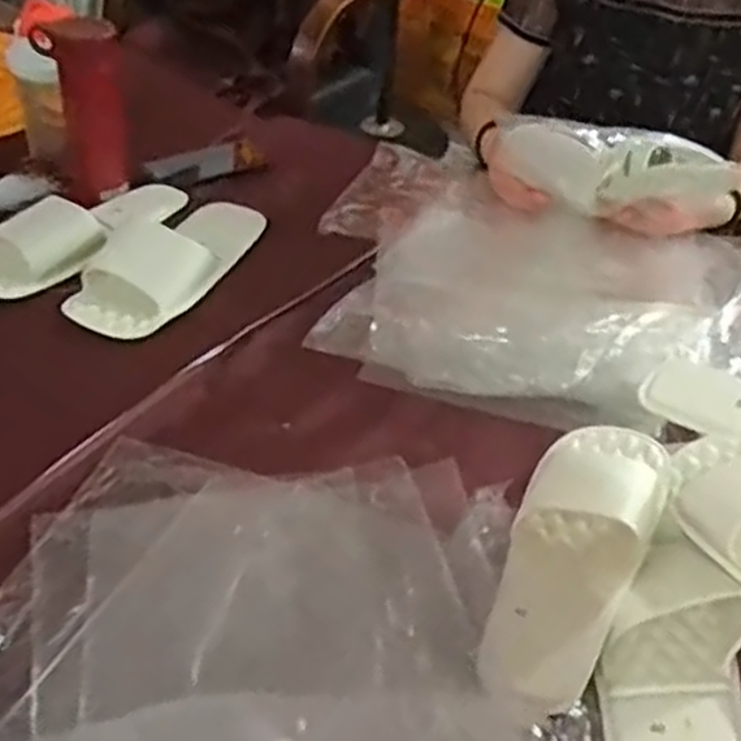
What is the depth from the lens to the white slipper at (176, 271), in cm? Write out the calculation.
Edges: (228, 202), (100, 335)
Physical span across the line of sight ≈ 20.6 cm
Apparent span = sqrt((228 - 100)^2 + (335 - 202)^2) = 185 px
Focal length ≈ 890 px
Depth = focal length * physical span / apparent span = 890 * 20.6 / 185 = 99.1 cm
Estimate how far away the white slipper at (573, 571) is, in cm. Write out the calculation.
Edges: (623, 427), (511, 709)
Physical span across the line of sight ≈ 22.7 cm
Apparent span = sqrt((623 - 511)^2 + (709 - 427)^2) = 303 px
Depth = focal length * physical span / apparent span = 890 * 22.7 / 303 = 66.7 cm
